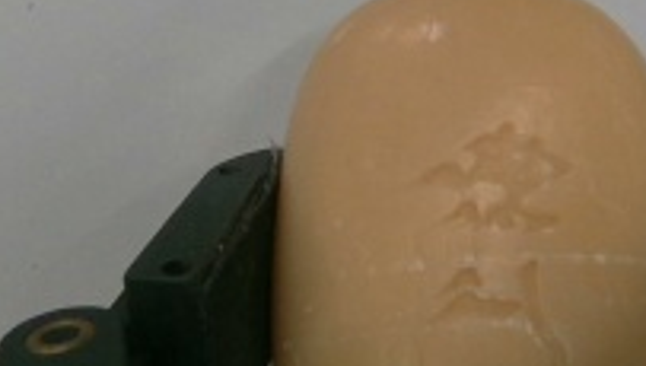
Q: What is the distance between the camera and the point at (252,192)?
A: Roughly 3.4 inches.
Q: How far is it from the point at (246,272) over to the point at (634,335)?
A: Roughly 1.7 inches.
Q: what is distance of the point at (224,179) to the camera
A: Roughly 3.6 inches.
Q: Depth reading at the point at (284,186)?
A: Roughly 3.6 inches.
